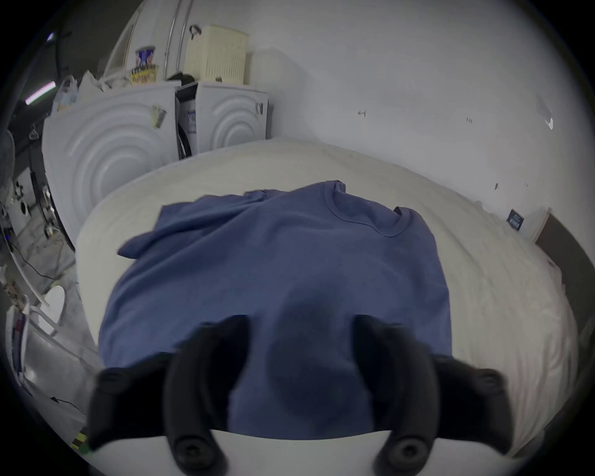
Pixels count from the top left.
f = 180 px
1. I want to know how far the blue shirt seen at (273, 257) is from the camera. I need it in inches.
7.1 inches.
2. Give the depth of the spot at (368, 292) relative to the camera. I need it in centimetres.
16.2 centimetres.
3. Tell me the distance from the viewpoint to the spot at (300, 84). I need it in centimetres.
87.2 centimetres.
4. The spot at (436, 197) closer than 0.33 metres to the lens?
Nope.
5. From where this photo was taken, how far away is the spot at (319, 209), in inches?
10.1 inches.
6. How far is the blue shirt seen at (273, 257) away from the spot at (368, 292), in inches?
4.0 inches.
